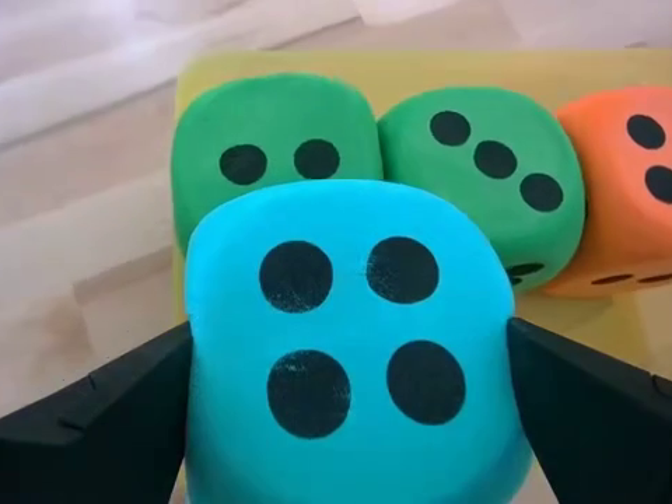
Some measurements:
Distance of the die at (345, 349) from the lens, in centimeters? Just the number.
9
Distance of point (328, 423) from the lens, in centimeters? Just the number.
9
Distance of point (476, 95) from the lens, in centimeters? Just the number.
17
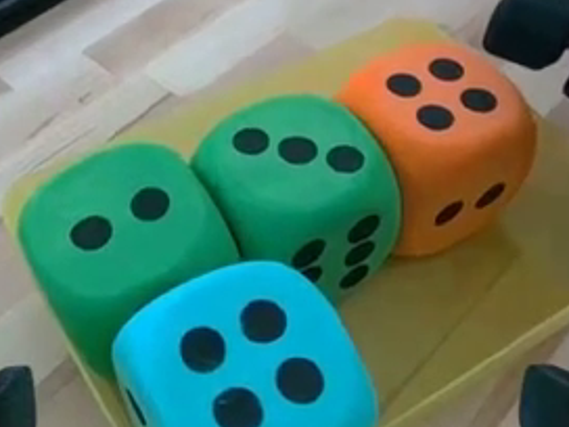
Distance of point (325, 126) from the lens, in centimeters? Just the number.
32
Distance of point (76, 183) from the lens, in centimeters? Just the number.
29
Distance of point (15, 147) from the lens, in centimeters? Just the number.
41
